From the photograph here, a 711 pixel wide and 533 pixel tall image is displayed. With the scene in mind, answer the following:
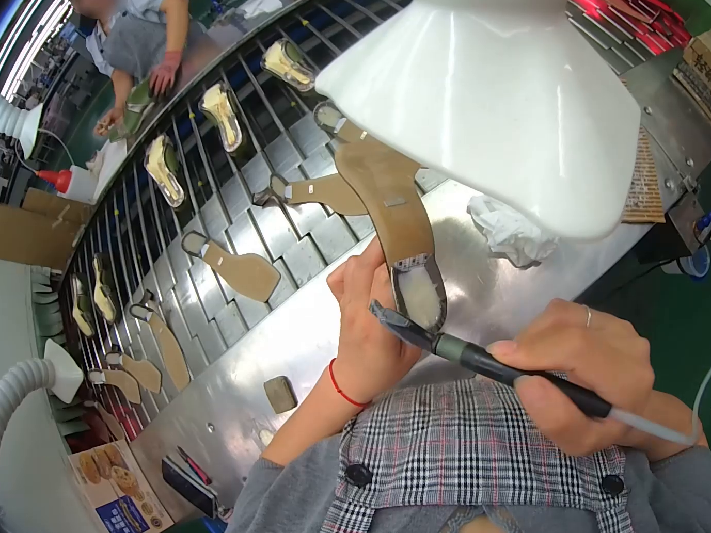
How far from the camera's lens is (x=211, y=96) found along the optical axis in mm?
604

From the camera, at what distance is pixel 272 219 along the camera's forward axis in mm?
569

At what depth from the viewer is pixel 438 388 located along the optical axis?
10.63 inches

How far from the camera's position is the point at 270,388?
0.469 meters

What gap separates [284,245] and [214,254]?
0.532 feet

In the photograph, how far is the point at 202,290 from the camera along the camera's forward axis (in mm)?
612

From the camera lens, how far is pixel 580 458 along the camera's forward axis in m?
0.152

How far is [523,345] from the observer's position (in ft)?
0.426

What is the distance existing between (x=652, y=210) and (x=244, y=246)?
70.7 centimetres

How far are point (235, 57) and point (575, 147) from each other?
977 millimetres

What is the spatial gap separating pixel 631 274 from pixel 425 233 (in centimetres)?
70.4

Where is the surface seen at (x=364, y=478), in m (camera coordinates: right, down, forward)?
(0.000, 0.152, 0.193)

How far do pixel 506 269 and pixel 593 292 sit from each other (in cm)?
48.5

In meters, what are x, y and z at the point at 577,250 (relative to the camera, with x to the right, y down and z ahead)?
(0.307, -0.025, 0.364)

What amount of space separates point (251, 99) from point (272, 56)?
1.435 ft

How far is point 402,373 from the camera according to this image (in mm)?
242

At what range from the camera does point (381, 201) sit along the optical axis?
0.720 ft

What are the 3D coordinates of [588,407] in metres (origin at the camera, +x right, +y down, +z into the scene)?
(0.104, 0.066, 0.106)
